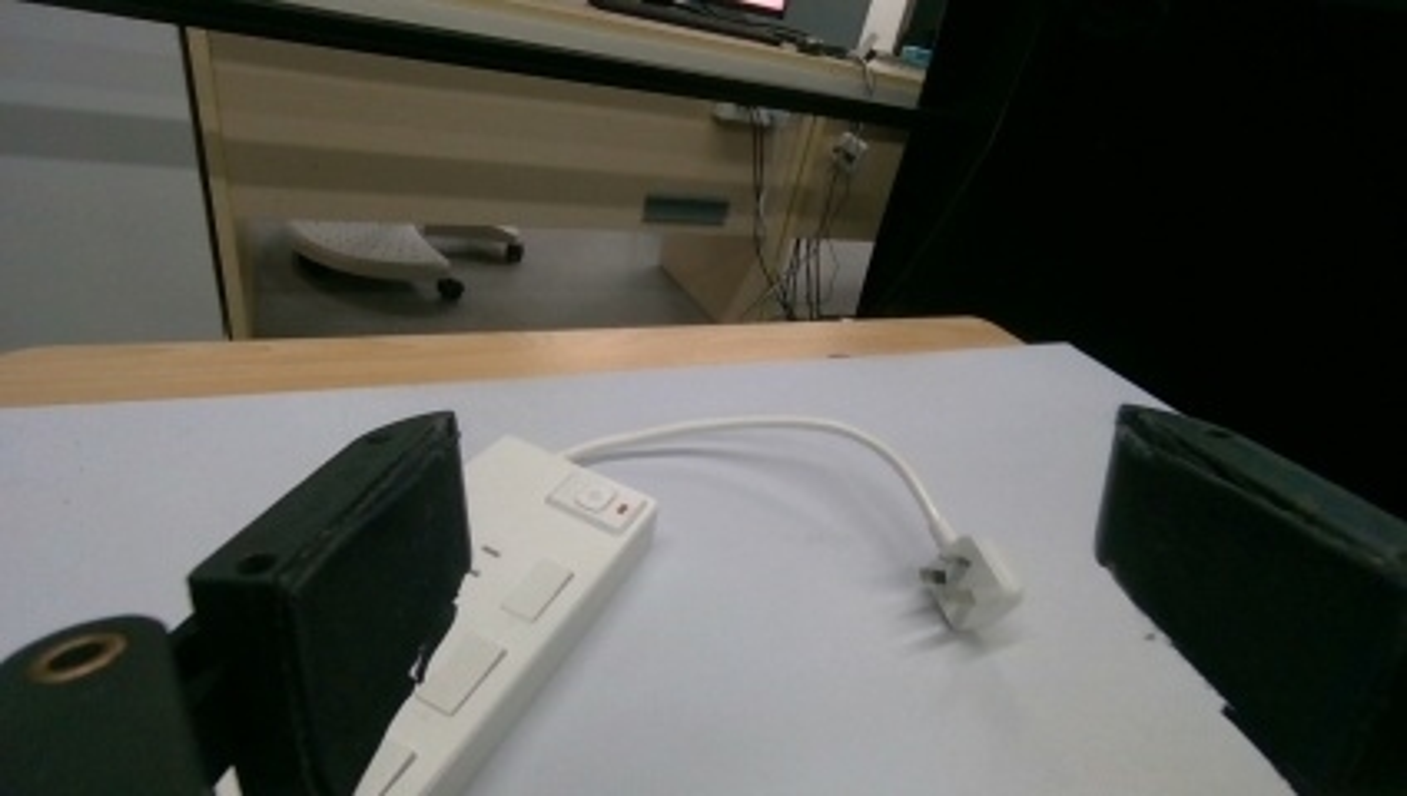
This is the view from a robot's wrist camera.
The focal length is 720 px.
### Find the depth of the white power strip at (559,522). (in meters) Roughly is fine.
I'd estimate 0.31 m.

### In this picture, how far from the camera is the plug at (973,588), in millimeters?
The camera is 322 mm from the plug at (973,588).

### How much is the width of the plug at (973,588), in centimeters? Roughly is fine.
Approximately 3 cm.

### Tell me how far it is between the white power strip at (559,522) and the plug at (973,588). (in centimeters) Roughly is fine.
Roughly 19 cm.

